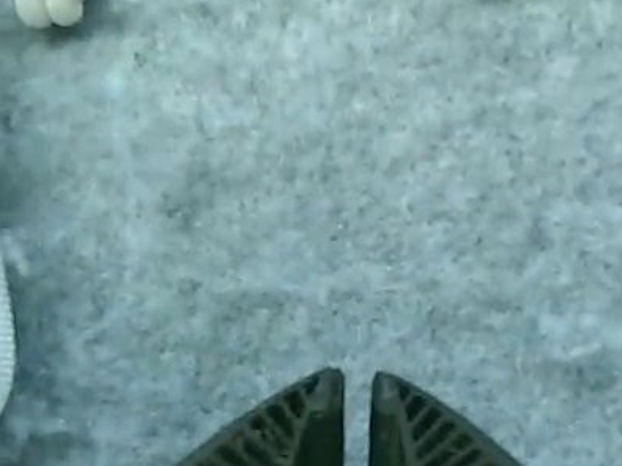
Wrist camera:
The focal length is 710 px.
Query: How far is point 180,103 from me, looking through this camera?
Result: That's 155 mm.
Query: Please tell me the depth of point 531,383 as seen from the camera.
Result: Maybe 134 mm.
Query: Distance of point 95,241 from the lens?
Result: It's 152 mm away.
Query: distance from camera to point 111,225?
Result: It's about 152 mm away.
